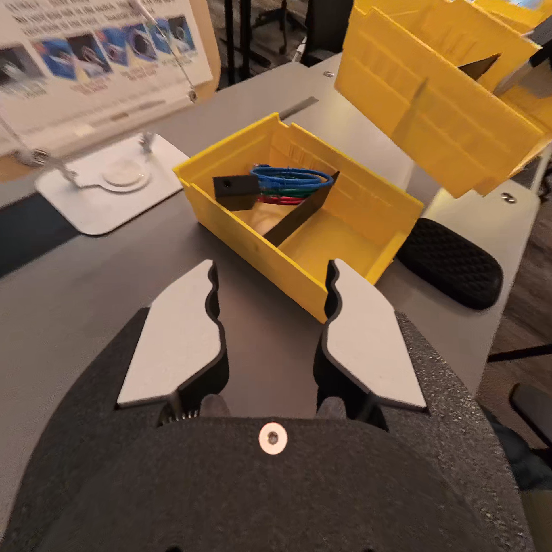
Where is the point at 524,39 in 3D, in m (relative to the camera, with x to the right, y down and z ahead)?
(0.352, -0.335, 0.328)

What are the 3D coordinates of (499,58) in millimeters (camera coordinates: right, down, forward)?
(338, -328, 350)

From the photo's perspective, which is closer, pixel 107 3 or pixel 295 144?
pixel 107 3

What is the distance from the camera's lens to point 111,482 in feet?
0.140

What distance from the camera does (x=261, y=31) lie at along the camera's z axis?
7.775ft

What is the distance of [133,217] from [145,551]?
16.55 inches

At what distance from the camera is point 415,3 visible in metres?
0.359

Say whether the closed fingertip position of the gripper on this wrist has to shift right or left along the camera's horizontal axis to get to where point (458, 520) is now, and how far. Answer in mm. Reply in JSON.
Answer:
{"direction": "right", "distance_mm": 32}

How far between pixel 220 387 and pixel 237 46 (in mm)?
3070

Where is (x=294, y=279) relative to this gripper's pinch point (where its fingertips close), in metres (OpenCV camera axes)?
(0.024, 0.013, 0.140)

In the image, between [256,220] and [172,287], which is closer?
[172,287]

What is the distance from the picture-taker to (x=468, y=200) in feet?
1.673

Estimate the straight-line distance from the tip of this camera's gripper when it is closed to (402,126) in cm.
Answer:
32.6

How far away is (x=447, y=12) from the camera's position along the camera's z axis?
0.370 metres

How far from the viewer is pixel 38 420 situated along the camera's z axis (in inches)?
9.61

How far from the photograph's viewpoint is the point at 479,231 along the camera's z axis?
1.544 feet

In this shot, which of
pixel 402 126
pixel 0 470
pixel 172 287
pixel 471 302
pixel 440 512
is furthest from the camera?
pixel 471 302

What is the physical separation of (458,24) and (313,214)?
36.5 centimetres

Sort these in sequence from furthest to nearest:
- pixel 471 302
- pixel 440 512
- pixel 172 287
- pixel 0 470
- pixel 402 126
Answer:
pixel 471 302 > pixel 402 126 > pixel 0 470 > pixel 172 287 > pixel 440 512

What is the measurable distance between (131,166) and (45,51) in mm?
200

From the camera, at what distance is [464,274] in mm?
390

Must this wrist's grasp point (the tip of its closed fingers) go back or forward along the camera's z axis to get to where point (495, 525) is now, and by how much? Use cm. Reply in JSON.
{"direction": "back", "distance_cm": 10.2}

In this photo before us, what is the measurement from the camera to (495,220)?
492 millimetres

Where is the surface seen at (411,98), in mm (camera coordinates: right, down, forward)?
(175, -230, 300)

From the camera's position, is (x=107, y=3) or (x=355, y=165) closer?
(x=107, y=3)

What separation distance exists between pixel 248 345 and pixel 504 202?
2.118 ft

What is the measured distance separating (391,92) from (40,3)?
0.379 m
